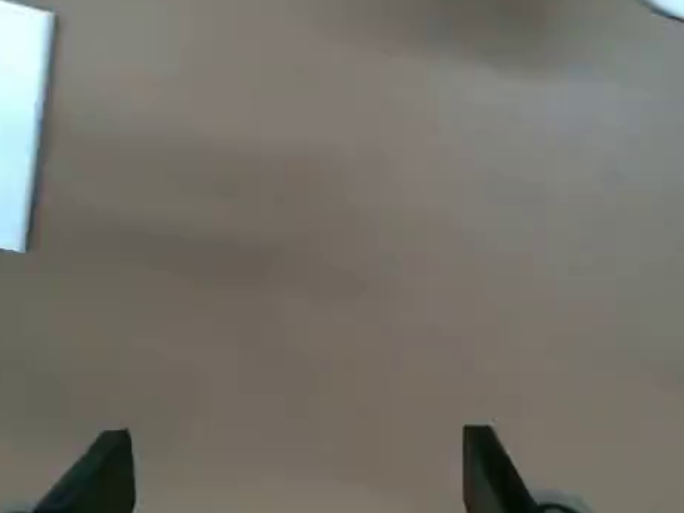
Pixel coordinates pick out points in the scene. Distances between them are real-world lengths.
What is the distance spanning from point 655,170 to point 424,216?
18.8 centimetres

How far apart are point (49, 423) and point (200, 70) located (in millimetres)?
371

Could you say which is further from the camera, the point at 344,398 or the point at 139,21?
the point at 344,398

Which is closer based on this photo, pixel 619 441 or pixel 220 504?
pixel 619 441

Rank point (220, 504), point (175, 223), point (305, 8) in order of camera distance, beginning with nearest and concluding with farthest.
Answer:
point (305, 8) < point (175, 223) < point (220, 504)

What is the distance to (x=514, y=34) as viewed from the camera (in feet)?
1.46

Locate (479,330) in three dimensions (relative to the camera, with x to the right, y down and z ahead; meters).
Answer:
(0.119, 0.064, 0.502)

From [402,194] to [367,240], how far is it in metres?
0.05

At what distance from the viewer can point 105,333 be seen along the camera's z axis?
1.748ft

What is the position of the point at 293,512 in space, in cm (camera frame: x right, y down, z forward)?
(-4.7, 24.4, 55.5)

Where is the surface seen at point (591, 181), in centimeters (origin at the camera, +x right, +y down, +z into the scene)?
(20.4, -6.2, 46.6)

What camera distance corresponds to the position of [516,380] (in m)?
0.51

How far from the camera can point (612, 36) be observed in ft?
1.44

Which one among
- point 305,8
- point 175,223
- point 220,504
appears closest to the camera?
point 305,8

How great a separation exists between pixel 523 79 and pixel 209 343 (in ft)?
1.16

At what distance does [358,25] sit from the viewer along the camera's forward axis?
45.3 centimetres

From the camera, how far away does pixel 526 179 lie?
0.47 metres

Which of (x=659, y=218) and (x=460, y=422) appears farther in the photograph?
(x=460, y=422)

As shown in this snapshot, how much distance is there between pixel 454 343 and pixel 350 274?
0.359 ft

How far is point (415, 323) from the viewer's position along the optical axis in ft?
1.66

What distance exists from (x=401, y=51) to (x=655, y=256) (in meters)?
0.27

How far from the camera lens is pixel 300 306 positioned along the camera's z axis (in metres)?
0.51

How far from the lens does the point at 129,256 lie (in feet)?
1.68
